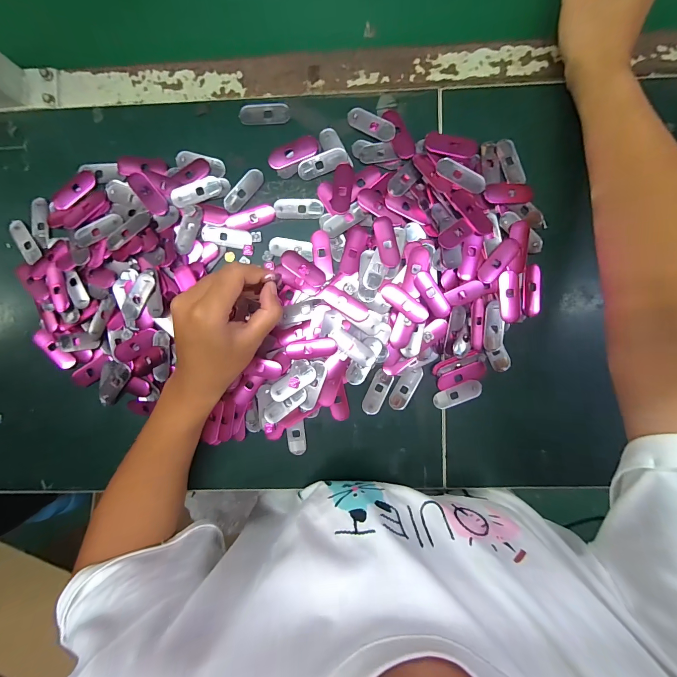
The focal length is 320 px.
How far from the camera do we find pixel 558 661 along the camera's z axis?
0.574 ft

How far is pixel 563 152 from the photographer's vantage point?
1.027 ft

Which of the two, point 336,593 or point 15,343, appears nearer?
point 336,593

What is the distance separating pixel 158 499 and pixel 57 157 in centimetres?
35.9

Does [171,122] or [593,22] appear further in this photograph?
[171,122]

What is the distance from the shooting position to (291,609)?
0.194 metres

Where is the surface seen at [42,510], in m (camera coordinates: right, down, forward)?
(-0.559, 0.324, 0.603)

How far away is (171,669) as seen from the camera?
15.8 cm

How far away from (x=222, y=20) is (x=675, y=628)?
83.1cm

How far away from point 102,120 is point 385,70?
0.965ft

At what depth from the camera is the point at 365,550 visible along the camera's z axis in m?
0.232

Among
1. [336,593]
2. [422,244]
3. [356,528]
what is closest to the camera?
[336,593]

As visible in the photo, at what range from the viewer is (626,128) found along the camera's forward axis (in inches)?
9.34

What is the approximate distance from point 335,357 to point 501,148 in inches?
10.22

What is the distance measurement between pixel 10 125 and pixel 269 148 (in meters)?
0.273

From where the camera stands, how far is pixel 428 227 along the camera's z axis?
1.003 ft

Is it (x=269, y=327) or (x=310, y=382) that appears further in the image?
(x=310, y=382)

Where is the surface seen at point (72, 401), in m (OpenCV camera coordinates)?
(-0.285, 0.067, 0.342)

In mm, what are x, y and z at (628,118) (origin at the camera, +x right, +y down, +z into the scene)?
(214, -163, 237)

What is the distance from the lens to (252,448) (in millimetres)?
332

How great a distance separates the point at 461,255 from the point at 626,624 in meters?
0.275

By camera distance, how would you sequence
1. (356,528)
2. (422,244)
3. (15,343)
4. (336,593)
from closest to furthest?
(336,593) < (356,528) < (422,244) < (15,343)

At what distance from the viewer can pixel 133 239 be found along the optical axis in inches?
12.52
